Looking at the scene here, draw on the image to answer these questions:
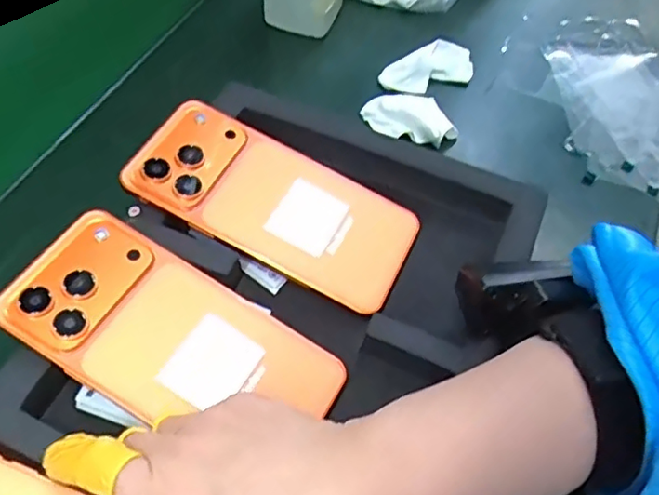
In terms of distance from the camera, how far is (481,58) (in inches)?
17.98

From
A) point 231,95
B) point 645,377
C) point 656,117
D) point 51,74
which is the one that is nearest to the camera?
point 645,377

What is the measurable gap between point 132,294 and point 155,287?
12 millimetres

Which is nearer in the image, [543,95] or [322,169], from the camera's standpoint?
[322,169]

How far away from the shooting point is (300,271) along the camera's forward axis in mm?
329

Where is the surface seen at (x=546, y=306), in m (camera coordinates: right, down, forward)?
(0.100, 0.027, 0.272)

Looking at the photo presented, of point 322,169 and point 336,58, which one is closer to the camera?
point 322,169

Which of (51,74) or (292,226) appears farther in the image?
(51,74)

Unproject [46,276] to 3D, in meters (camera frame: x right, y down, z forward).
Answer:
(-0.139, 0.014, 0.297)

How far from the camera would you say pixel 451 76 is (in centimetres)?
44.5

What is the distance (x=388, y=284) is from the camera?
33.2 cm

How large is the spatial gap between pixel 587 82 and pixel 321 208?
243mm

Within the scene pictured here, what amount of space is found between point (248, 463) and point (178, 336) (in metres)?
0.100

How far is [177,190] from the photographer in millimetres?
336

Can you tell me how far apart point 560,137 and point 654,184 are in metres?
0.072

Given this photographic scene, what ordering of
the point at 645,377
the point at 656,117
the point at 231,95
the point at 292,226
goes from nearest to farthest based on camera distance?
the point at 645,377 < the point at 292,226 < the point at 231,95 < the point at 656,117

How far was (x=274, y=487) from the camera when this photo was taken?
0.213 meters

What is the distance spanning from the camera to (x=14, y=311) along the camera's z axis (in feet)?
0.944

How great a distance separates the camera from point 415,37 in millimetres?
483

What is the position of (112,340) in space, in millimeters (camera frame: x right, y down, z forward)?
(-106, 45, 293)

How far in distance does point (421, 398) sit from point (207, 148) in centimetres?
19.4

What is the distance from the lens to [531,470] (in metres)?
0.219

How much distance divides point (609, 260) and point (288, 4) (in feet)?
1.034
